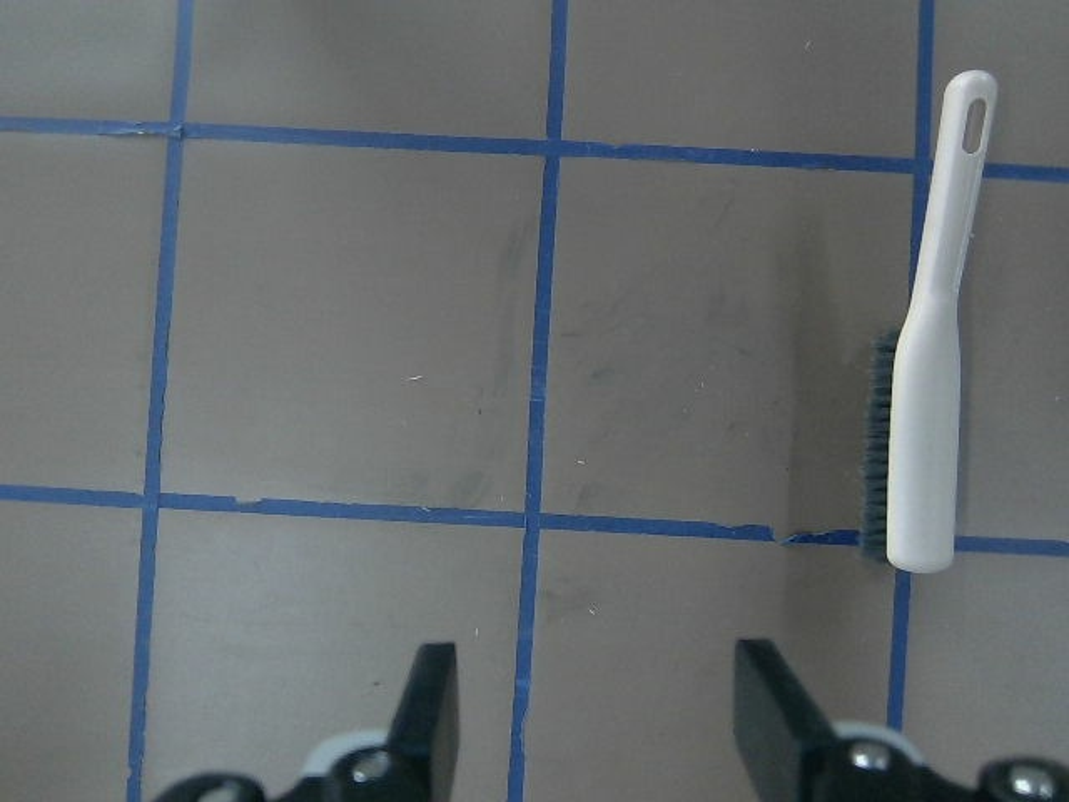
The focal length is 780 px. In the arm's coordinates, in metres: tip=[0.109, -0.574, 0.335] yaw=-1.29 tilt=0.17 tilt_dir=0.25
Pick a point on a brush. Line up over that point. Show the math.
Brush: at (914, 401)
Where the gripper would land: (560, 530)
Gap right in the image ≈ 0.198 m
Gap up in the image ≈ 0.073 m
Image right, in the arm's axes = (cos(yaw), sin(yaw)) = (cos(-1.29), sin(-1.29)) = (0.277, -0.961)
Image up, in the arm's axes = (-sin(yaw), cos(yaw)) = (0.961, 0.277)
Move = gap right × image right + gap up × image up = 0.198 × (0.277, -0.961) + 0.073 × (0.961, 0.277) = (0.125, -0.170) m
Target = tip + move = (0.109, -0.574) + (0.125, -0.170) = (0.234, -0.744) m
Length of the move = √(0.125² + (-0.170)²) = 0.211 m
Lined up already (within 0.02 m)? 0.211 ≥ 0.02, so no
